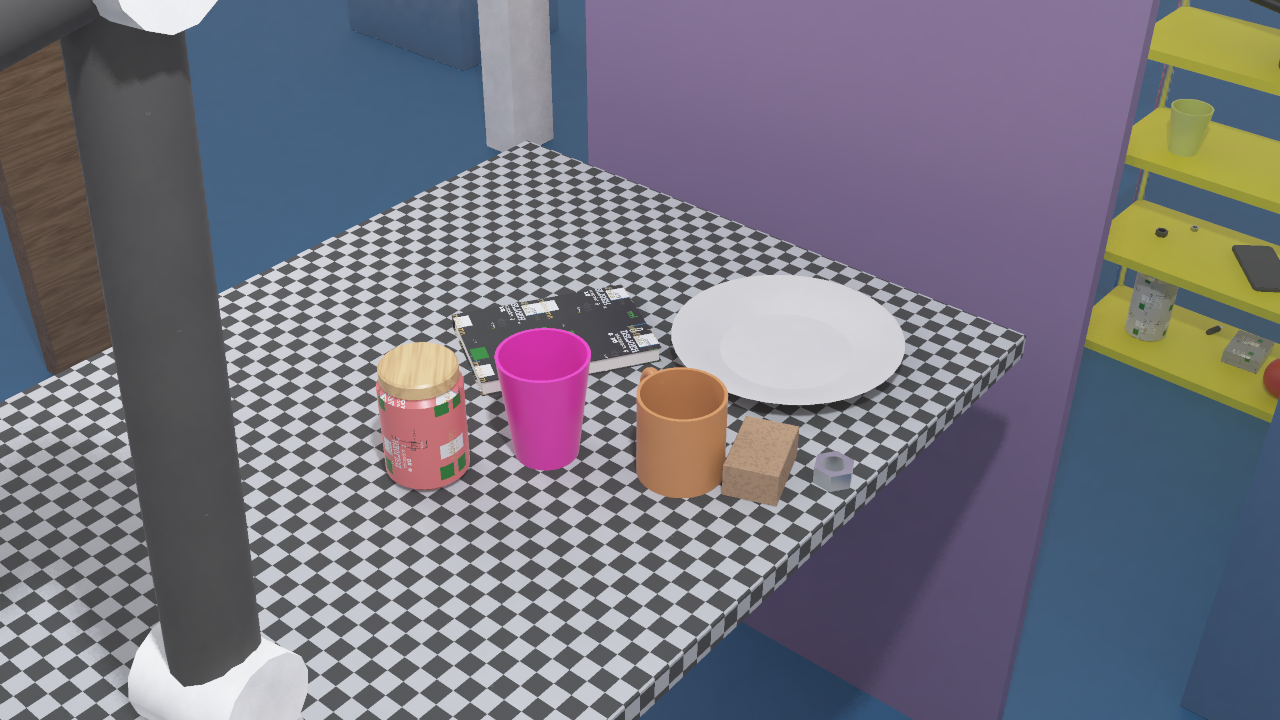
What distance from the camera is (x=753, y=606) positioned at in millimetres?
1140

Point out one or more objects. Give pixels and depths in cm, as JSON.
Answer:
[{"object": "book", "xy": [572, 312], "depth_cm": 142.1}, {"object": "mug", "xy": [680, 443], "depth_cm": 117.9}]

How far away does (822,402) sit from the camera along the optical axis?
4.231 ft

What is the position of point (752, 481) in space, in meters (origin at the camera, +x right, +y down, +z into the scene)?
(0.095, 0.102, 1.197)

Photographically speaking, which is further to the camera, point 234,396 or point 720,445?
point 234,396

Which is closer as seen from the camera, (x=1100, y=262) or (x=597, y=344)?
(x=597, y=344)

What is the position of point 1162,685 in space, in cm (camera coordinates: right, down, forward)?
(74.9, 46.7, 204.2)

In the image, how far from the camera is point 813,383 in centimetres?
134.4

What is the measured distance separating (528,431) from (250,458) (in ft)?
0.83

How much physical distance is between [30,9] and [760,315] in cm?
91.5

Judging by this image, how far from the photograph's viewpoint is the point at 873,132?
1587mm

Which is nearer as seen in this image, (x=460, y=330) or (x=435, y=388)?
(x=435, y=388)

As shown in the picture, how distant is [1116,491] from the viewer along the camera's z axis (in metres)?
2.40

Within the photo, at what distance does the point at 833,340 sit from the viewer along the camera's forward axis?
140.3 centimetres

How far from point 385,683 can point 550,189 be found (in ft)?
2.52

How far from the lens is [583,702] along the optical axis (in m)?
1.03

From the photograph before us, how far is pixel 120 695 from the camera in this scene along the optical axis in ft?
3.38

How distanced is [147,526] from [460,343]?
1.978 feet
